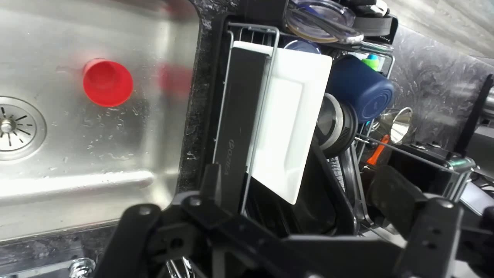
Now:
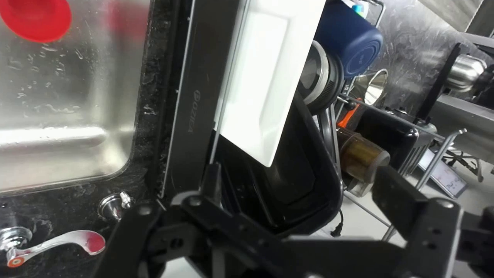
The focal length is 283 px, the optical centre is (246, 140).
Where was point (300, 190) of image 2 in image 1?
[324, 225]
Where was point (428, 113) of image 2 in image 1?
[467, 145]
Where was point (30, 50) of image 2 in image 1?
[99, 111]
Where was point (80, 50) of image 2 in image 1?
[136, 108]
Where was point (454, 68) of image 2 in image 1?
[489, 99]
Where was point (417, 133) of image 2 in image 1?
[451, 168]
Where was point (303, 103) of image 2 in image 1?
[319, 148]
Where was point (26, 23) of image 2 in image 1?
[101, 93]
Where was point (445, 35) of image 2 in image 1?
[474, 68]
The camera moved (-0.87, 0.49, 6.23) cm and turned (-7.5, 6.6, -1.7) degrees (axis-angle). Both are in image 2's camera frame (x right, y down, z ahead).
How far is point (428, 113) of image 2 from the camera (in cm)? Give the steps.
In image 1: (467, 145)
Lens distortion: small
Without the rotation = (467, 145) rotated by (7.5, -6.6, 1.7) degrees = (420, 114)
Disparity in x = 420 - 428 = -8 px, too small to triangulate
Estimated depth ≈ 155.3 cm
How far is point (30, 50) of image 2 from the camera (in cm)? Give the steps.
In image 1: (99, 111)
Lens distortion: small
Without the rotation = (99, 111) rotated by (7.5, -6.6, 1.7) degrees = (52, 64)
Disparity in x = 52 - 30 = 22 px
Pixels from centre = 52 - 246 = -194 px
Depth = (focal length × move right - pixels from centre × move ahead) / disparity = (283 × (-0.87) - (-194) × 6.23) / 22 = (-246.21 - (-1208.62)) / 22 = 962.41 / 22 = 43.7 cm
